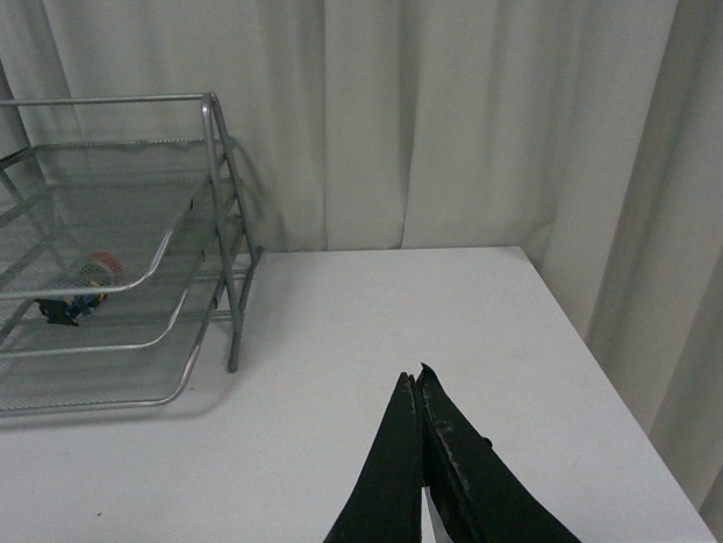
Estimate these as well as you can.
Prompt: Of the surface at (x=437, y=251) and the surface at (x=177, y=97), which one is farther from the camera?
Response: surface at (x=437, y=251)

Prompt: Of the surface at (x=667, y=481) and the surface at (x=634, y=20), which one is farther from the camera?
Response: surface at (x=634, y=20)

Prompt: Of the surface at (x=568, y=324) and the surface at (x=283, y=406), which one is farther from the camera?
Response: surface at (x=568, y=324)

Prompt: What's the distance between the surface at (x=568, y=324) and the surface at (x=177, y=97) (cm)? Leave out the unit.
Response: 54.9

